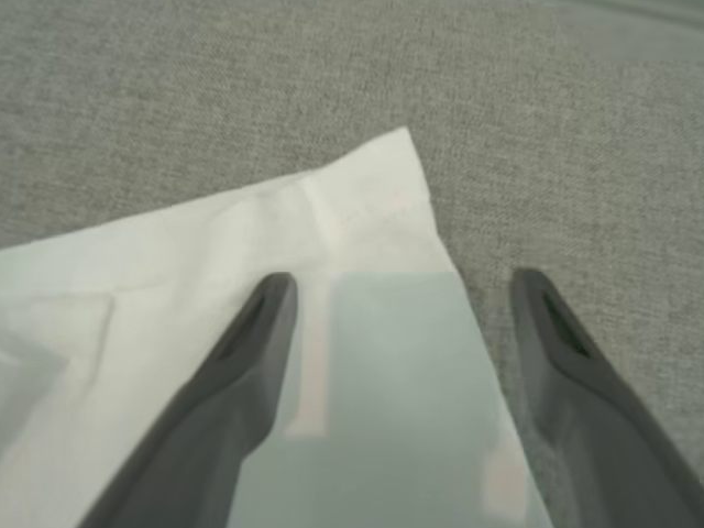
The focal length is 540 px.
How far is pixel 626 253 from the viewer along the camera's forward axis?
0.124 m

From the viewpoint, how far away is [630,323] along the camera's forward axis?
12.0 centimetres

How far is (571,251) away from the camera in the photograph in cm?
12.3

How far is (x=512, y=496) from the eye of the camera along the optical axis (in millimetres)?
106

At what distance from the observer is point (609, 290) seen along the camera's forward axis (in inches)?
4.84
